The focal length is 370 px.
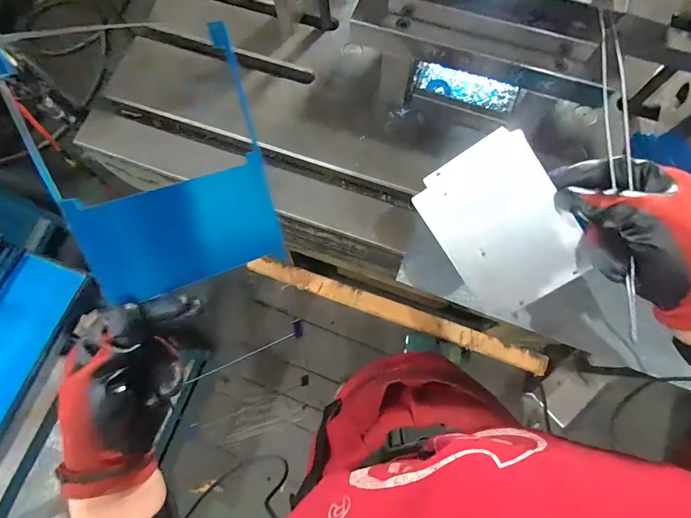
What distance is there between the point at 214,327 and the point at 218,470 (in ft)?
1.473

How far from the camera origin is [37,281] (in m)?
0.817

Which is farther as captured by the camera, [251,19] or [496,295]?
[251,19]

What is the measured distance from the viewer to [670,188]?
0.262 meters

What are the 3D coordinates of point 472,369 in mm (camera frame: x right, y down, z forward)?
(418, 365, 1221)

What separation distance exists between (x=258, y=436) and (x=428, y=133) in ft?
3.582

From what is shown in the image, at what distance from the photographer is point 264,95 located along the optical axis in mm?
585

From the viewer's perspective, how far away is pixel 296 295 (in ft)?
4.221

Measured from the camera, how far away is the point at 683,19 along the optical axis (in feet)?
1.435

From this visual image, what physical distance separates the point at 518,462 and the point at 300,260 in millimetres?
1053

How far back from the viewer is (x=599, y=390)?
4.058ft

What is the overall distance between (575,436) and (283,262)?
116.3cm

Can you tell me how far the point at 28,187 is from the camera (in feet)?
4.154

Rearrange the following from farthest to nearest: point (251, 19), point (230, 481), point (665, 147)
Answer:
point (230, 481), point (251, 19), point (665, 147)

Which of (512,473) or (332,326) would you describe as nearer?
(512,473)

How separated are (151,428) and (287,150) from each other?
15.70 inches

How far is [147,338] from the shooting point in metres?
0.287

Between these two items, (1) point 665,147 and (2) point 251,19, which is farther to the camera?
(2) point 251,19

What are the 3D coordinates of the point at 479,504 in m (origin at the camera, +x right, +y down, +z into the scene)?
(0.069, 0.127, 0.191)

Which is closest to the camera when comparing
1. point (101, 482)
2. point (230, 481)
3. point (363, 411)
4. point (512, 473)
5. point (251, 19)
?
point (512, 473)

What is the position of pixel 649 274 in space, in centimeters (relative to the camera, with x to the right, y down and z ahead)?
(22.6, 1.2, 27.5)

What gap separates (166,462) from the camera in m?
1.129

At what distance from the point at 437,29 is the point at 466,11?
0.036 meters
